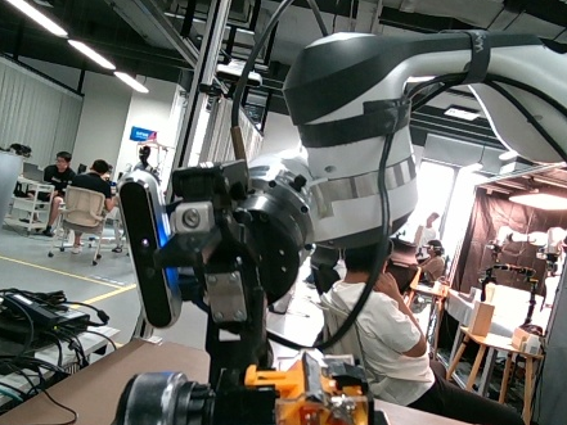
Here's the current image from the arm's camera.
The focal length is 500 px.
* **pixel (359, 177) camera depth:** 38.6 centimeters
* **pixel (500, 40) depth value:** 41.8 centimeters
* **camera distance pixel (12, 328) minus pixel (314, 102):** 67.7 centimeters
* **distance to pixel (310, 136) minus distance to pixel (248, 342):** 5.1 centimeters
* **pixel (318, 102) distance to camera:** 37.9 centimeters
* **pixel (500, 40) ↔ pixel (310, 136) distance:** 18.1 centimeters
